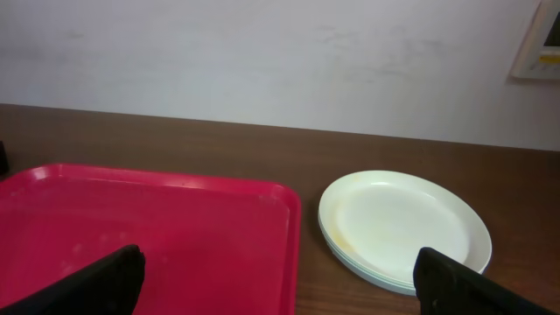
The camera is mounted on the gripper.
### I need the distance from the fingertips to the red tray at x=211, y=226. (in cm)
27.3 cm

